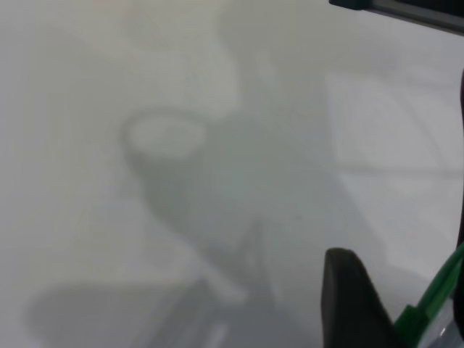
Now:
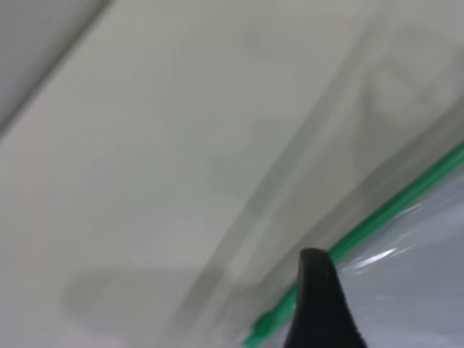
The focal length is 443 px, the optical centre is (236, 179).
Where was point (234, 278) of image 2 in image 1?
out of view
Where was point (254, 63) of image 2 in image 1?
out of view
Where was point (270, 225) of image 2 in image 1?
out of view
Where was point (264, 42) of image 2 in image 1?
out of view
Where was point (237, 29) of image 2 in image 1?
out of view
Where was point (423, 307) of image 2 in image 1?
out of view
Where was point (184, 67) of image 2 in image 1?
out of view
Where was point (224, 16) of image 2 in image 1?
out of view
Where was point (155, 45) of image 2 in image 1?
out of view
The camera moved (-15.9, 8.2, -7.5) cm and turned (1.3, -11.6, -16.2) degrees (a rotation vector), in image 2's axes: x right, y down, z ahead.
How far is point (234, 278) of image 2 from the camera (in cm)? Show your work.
Match in image 1: out of view, so can't triangulate
Depth by eye ~ 27.4 cm
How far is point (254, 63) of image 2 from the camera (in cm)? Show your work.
Match in image 1: out of view, so can't triangulate
Depth by eye ~ 29.4 cm
